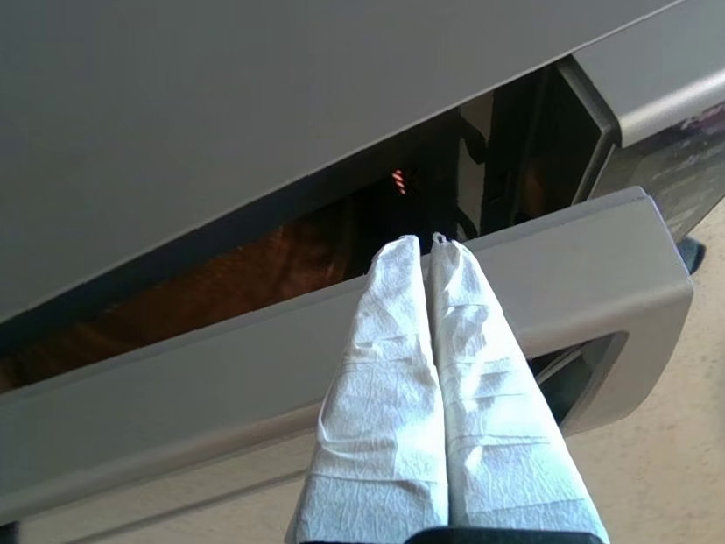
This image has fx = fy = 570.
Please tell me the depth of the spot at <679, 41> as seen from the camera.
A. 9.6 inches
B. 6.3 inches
B. 6.3 inches
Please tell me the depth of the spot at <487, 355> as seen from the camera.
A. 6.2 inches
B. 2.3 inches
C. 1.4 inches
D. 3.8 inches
D. 3.8 inches
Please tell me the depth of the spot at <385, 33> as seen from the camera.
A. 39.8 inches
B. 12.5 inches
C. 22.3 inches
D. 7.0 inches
D. 7.0 inches
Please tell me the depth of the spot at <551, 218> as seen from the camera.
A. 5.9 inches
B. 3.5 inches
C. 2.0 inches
A. 5.9 inches
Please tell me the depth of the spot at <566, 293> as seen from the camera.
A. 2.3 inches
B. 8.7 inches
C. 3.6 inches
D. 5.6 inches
D. 5.6 inches
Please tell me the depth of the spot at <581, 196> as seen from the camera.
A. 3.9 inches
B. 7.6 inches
B. 7.6 inches
